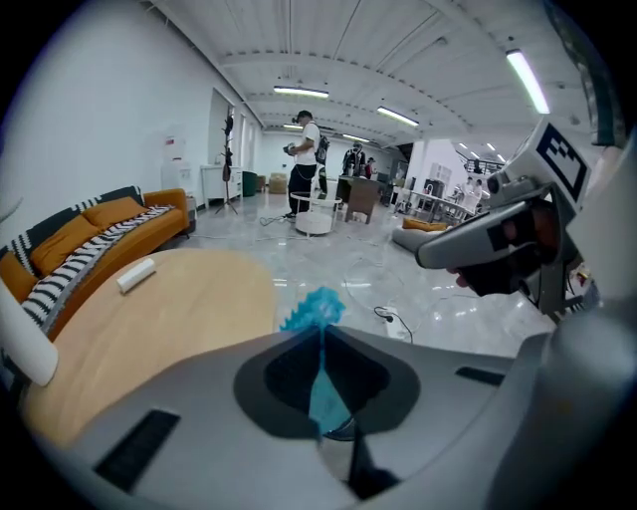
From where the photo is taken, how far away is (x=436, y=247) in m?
0.109

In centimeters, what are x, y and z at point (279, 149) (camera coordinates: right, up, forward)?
(-154.7, 406.8, 507.5)

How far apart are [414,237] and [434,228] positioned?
253mm

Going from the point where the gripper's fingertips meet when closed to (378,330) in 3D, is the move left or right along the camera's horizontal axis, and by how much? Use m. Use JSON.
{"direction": "right", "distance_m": 0.317}

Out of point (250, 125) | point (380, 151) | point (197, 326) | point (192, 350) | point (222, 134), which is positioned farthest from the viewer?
point (380, 151)

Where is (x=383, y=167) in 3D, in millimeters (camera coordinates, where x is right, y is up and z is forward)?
(2758, 3703, 5635)

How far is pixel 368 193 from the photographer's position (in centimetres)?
226.0

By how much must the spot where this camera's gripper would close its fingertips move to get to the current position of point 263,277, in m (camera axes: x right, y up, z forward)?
(-0.136, 0.000, 0.224)

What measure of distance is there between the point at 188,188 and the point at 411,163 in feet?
20.965

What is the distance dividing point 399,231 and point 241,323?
1.991m

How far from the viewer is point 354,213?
285.3 cm

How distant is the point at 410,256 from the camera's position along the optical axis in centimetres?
162.4

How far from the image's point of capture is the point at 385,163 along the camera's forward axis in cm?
555.5

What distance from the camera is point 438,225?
145.6 cm

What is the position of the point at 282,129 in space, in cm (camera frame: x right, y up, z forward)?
(-140.3, 475.0, 470.1)

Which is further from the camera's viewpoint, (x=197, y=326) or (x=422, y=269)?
(x=422, y=269)

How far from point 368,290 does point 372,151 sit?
6.472m

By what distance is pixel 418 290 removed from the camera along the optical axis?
1.081m

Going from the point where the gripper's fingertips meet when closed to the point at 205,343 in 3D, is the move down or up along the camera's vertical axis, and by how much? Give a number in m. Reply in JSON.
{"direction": "down", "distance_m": 0.080}

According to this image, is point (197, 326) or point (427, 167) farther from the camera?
point (427, 167)

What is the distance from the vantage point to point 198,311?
22.0 cm

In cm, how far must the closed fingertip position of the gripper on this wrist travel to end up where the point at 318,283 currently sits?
93.2

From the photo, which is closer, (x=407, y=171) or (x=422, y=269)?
(x=422, y=269)

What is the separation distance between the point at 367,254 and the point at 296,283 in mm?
856

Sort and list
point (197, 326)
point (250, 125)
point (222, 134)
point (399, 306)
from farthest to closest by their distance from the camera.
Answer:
point (250, 125)
point (222, 134)
point (399, 306)
point (197, 326)

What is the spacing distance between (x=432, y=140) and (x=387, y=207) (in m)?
2.848

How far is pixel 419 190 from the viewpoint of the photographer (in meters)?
4.178
